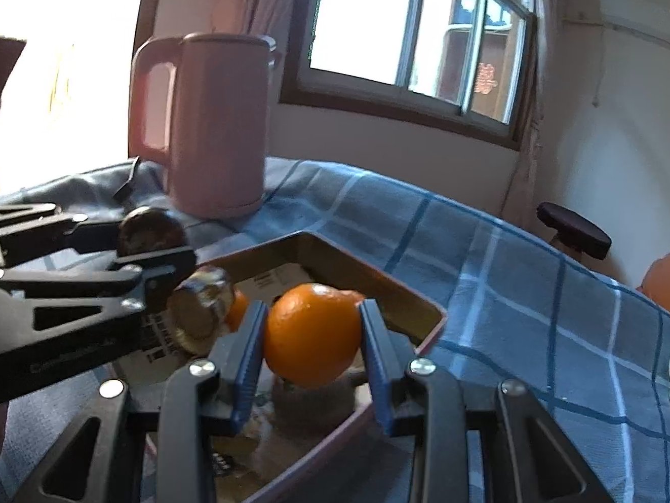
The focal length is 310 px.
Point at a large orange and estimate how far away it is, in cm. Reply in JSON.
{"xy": [312, 344], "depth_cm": 9.7}
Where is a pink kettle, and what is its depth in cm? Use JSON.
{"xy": [213, 112], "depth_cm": 33.1}
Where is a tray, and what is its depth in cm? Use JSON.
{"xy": [264, 271], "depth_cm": 26.9}
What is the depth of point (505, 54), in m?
1.627
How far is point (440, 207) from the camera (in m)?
0.382
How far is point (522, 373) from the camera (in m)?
0.202
